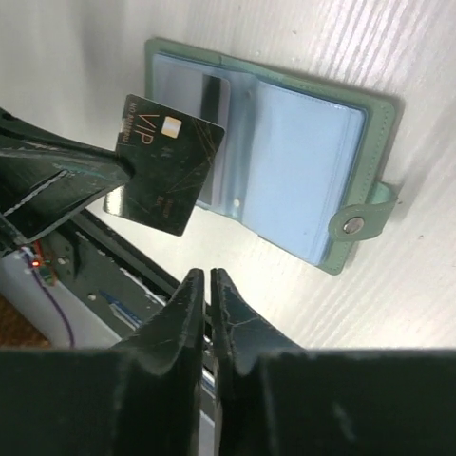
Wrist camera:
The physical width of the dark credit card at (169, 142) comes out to 5.3cm.
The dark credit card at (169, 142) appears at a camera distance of 22.8cm.
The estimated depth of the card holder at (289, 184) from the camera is 23.4cm.
